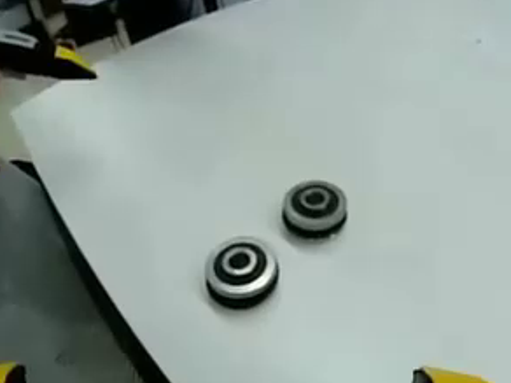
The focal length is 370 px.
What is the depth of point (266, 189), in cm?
27.8
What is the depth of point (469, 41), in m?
0.436
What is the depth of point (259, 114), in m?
0.361
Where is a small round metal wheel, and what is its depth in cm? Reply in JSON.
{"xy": [240, 273], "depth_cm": 20.2}
